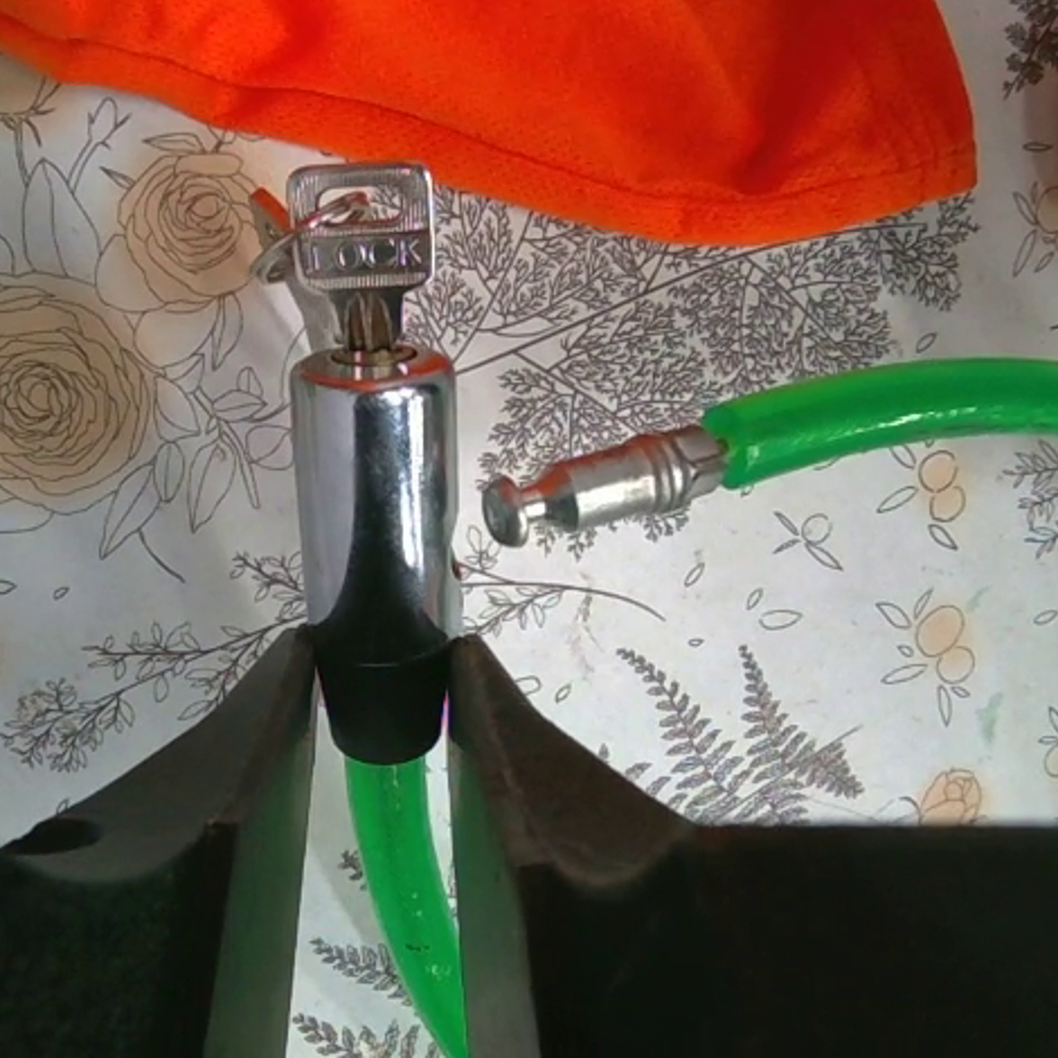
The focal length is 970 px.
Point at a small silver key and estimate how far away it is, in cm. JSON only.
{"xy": [363, 259], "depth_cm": 12.5}
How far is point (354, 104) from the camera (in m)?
0.168
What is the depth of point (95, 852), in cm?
6.9
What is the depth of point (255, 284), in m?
0.177
